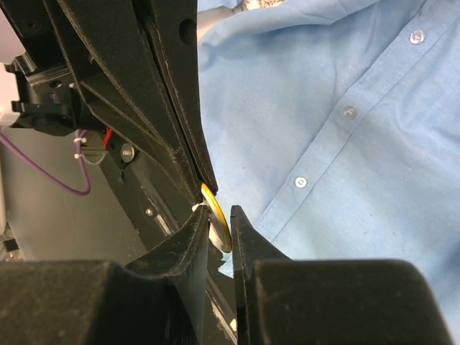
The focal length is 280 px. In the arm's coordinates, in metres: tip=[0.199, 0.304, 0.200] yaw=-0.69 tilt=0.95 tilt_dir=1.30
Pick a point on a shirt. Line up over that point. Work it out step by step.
Shirt: pixel (329, 97)
Spot straight below the gripper: (307, 186)
Offset right in the image ~ 0.023 m
Offset up in the image ~ 0.092 m
Image right, in the arm's axes = (cos(yaw), sin(yaw)) = (cos(-0.69), sin(-0.69)) = (0.771, -0.637)
Image up, in the arm's axes = (-sin(yaw), cos(yaw)) = (0.637, 0.771)
Move = offset right * image right + offset up * image up = 0.023 * (0.771, -0.637) + 0.092 * (0.637, 0.771) = (0.076, 0.056) m
Target = tip + move = (0.199, 0.304) + (0.076, 0.056) = (0.275, 0.360) m
Distance to move = sqrt(0.076**2 + 0.056**2) = 0.094 m
Lined up before the move (within 0.02 m)? 0.094 >= 0.02, so no
